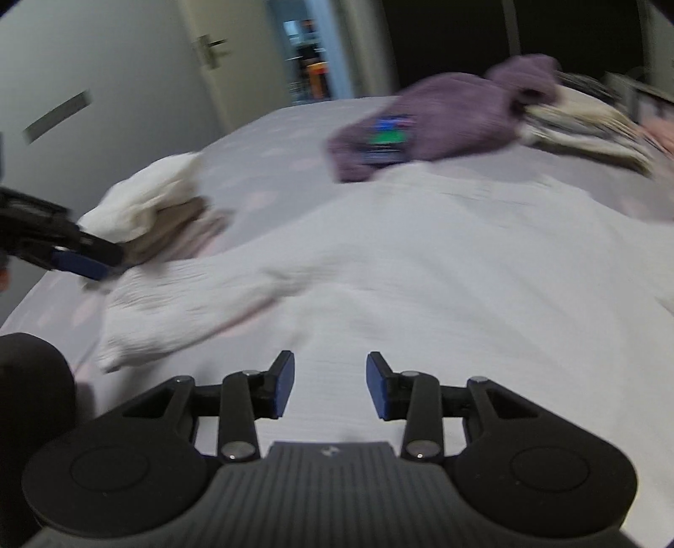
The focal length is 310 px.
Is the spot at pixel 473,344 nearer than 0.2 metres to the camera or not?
no
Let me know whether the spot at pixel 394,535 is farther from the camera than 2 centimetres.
yes
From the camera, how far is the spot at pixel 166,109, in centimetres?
Around 149 centimetres.
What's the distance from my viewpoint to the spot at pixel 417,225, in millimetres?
It's about 399 millimetres away.
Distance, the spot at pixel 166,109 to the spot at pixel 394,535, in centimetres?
They're about 209 centimetres apart.
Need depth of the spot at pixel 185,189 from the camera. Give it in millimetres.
About 443 millimetres from the camera.
